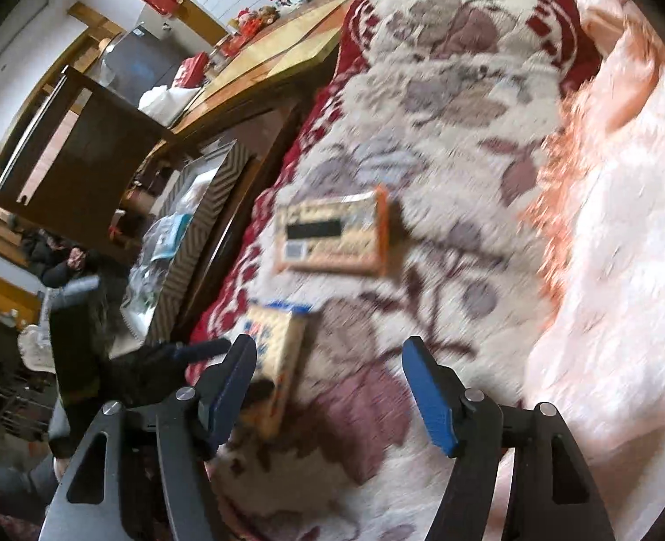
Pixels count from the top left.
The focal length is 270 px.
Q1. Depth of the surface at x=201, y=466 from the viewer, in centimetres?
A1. Somewhere near 4.8 centimetres.

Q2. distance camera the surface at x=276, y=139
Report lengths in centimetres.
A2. The depth is 36.7 centimetres.

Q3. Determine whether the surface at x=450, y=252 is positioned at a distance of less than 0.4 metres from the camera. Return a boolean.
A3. true

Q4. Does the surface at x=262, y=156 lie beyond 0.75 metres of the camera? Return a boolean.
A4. false

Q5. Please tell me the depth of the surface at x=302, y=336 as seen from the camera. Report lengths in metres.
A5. 0.214 metres.

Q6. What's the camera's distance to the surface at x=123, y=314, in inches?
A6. That's 15.3 inches.

